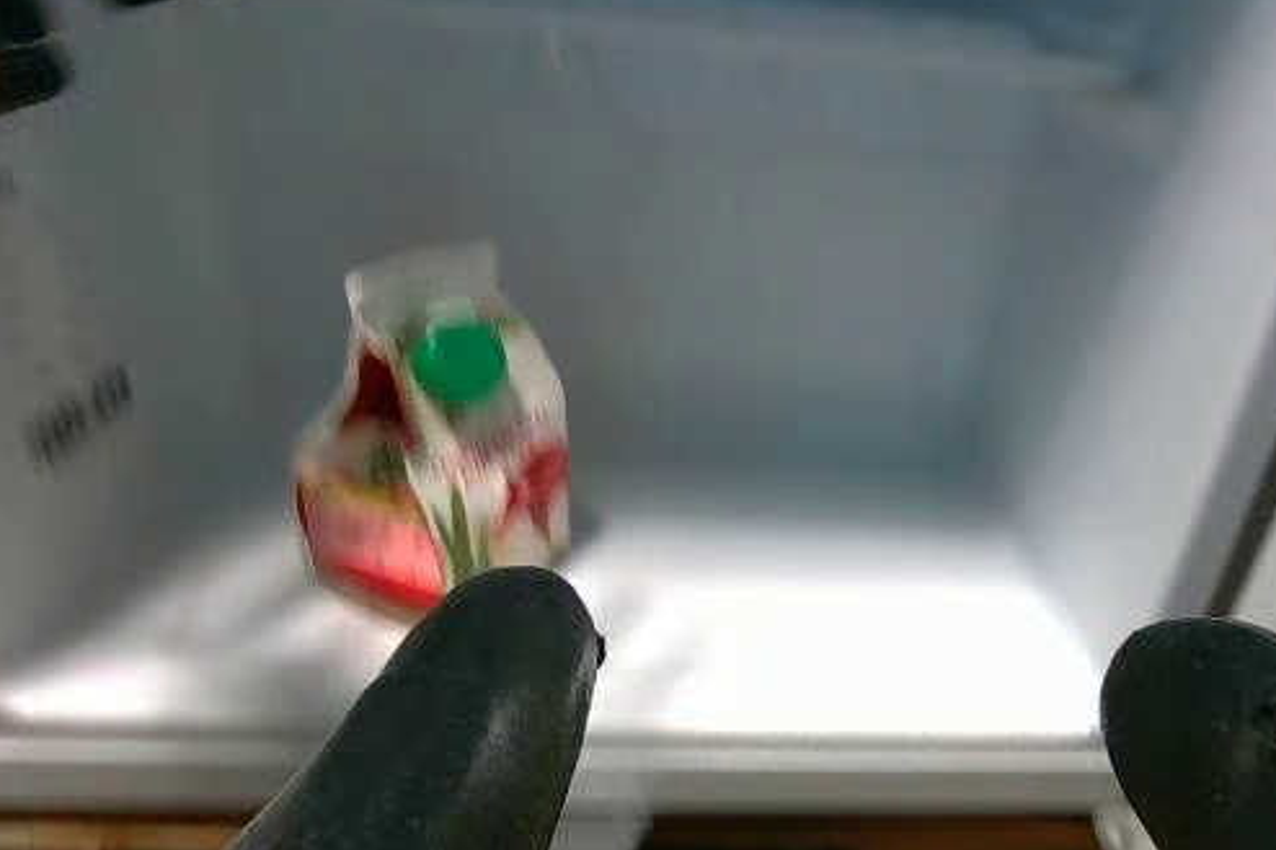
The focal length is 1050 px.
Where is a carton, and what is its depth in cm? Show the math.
Pixel: (435, 437)
Edge pixels: (297, 445), (567, 421)
Size in the image = √((567 - 297)² + (445 - 421)²) = 271 px
Actual size ≈ 8.5 cm
Distance = focal length × actual size / size in the image = 1050 × 8.5 / 271 = 32.9 cm
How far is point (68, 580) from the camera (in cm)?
33.2
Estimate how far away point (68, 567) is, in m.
0.333
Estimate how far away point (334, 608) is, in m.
0.354
